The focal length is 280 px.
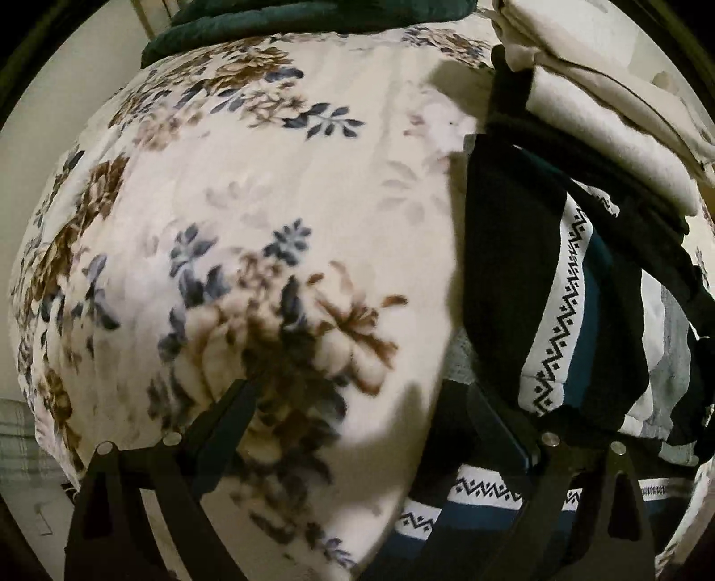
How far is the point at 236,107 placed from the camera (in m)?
0.235

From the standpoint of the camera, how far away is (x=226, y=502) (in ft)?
0.423

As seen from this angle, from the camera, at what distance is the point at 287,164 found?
0.201 m

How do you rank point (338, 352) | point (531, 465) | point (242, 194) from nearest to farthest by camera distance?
point (531, 465) → point (338, 352) → point (242, 194)

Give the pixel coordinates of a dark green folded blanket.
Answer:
(286, 18)

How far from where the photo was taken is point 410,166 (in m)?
0.195

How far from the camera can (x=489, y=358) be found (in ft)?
0.469

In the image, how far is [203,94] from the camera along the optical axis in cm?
25.3

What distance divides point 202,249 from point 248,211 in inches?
1.79

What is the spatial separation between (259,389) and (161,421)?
90mm

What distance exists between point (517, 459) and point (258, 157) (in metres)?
0.266

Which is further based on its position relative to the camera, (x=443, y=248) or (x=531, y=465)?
(x=443, y=248)

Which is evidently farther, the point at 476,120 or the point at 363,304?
the point at 476,120

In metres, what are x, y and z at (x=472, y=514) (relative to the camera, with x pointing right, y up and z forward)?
(0.065, -0.123, 0.114)

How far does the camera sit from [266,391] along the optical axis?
0.152 m

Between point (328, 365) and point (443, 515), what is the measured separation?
114 mm

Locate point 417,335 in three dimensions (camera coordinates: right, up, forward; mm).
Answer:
(33, -19, 158)

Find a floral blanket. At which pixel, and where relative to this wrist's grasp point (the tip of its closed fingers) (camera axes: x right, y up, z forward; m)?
(268, 187), offset (-0.073, 0.126, 0.064)

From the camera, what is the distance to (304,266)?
174 millimetres
